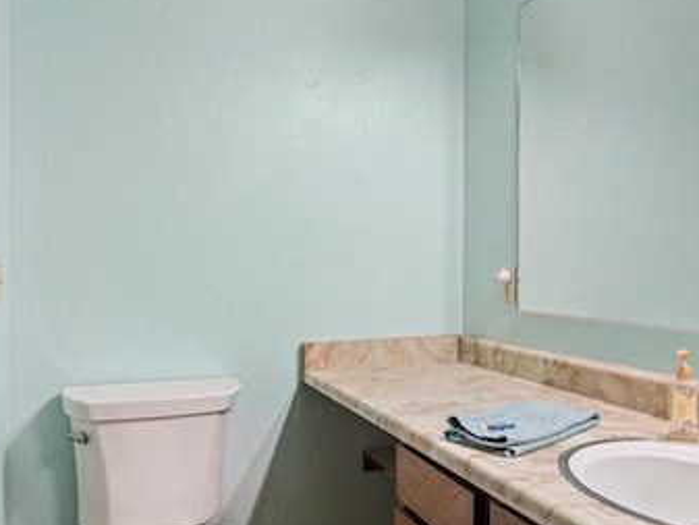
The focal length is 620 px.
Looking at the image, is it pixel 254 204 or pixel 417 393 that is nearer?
pixel 417 393

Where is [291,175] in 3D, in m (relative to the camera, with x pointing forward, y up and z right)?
(2.00, 0.27, -0.18)

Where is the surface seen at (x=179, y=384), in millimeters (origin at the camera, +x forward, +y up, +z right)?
(1799, -354, -479)

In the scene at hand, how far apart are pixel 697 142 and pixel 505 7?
891mm

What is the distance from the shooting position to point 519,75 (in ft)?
6.34

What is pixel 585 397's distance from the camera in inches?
59.4

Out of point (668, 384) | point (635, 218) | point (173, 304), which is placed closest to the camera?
point (668, 384)

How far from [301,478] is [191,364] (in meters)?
0.52

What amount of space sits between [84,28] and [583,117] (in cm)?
142

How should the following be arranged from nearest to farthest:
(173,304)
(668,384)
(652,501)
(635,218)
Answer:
(652,501)
(668,384)
(635,218)
(173,304)

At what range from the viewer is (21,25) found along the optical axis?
1762mm

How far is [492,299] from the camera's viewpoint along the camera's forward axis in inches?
80.2

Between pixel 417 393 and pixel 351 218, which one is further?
pixel 351 218

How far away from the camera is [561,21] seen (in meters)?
1.78

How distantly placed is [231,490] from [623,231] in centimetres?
139

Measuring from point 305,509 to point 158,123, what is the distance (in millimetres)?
1284

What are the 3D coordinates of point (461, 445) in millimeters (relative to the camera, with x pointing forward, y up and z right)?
(1104, -337, 209)

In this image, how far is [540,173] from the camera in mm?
1859

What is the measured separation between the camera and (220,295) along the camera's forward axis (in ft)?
6.31

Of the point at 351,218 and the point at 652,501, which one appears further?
the point at 351,218

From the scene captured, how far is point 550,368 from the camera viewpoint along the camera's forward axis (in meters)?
1.66

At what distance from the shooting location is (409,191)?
7.02 ft

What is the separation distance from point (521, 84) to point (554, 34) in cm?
17
